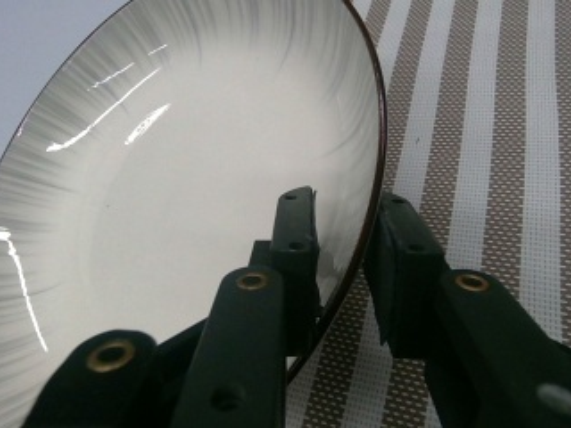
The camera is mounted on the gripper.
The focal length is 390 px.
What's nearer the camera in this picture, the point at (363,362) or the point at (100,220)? The point at (363,362).
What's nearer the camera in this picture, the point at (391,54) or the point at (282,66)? The point at (282,66).
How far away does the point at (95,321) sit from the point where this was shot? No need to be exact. About 168mm.
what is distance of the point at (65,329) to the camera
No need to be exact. About 168mm.
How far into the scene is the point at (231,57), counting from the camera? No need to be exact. About 163mm.
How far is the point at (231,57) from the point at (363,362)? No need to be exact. About 129mm.
